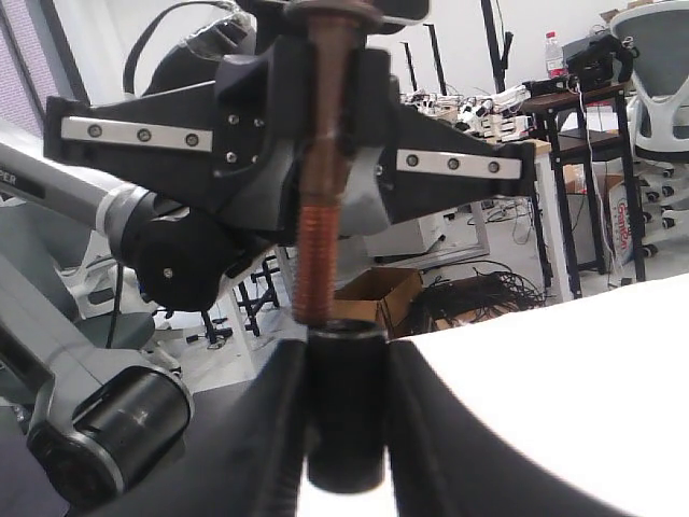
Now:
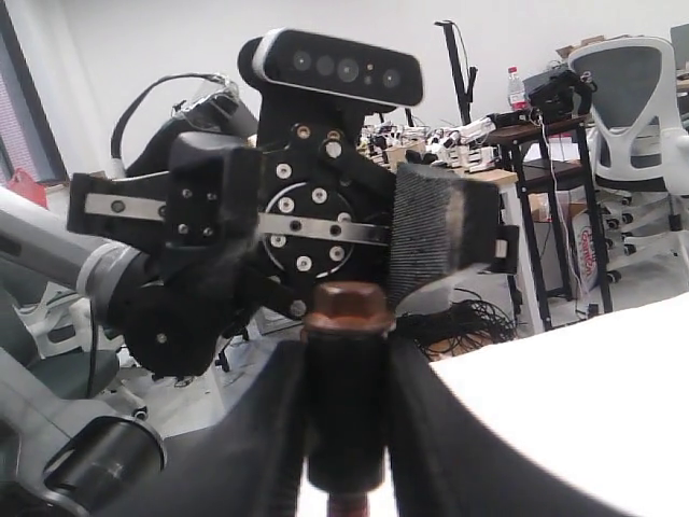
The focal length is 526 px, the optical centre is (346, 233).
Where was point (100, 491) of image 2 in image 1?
[128, 434]
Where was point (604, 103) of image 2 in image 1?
[647, 70]
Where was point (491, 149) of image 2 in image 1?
[525, 118]
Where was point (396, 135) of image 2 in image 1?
[429, 103]
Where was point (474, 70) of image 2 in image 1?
[509, 35]
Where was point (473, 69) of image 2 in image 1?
[508, 34]
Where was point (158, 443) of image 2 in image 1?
[186, 397]
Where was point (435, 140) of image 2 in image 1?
[467, 109]
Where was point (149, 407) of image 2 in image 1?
[183, 368]
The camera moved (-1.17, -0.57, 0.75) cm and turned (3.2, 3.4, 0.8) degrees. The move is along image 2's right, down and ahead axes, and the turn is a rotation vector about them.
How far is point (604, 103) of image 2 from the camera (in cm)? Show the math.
Match in image 1: (647, 70)
Lens distortion: small
Corrected for the turn = (647, 70) rotated by (-3.2, -3.4, -0.8) degrees = (601, 102)
Disparity in x = 601 - 604 = -3 px, too small to triangulate
Estimated depth ≈ 214.3 cm
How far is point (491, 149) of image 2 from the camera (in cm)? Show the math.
Match in image 1: (525, 118)
Lens distortion: small
Corrected for the turn = (525, 118) rotated by (-3.2, -3.4, -0.8) degrees = (488, 148)
Disparity in x = 488 - 491 = -3 px, too small to triangulate
Estimated depth ≈ 188.1 cm
